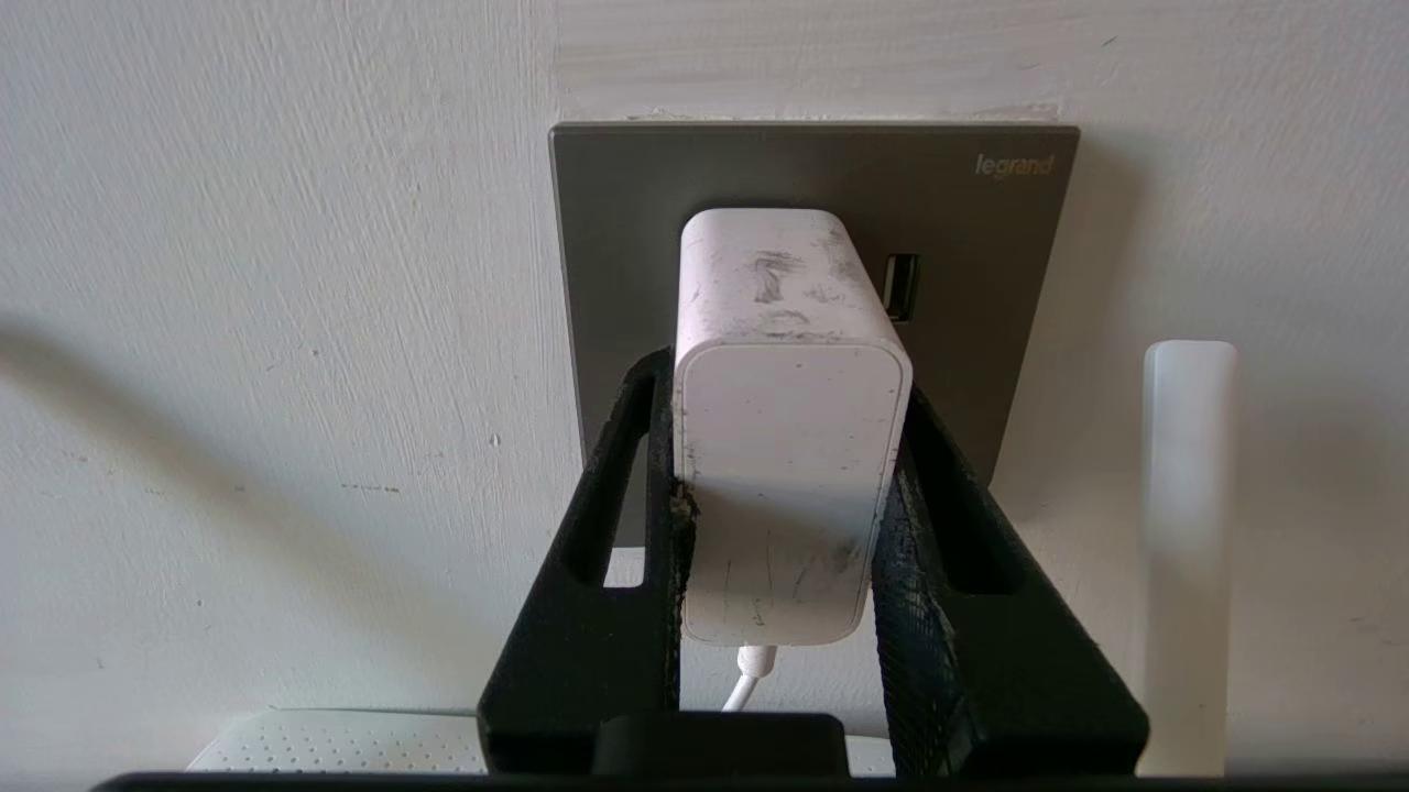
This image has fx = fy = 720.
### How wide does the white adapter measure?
1.2 in

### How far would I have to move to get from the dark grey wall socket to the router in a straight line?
7.4 in

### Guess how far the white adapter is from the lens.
3.8 in

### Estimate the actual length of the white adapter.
2.8 in

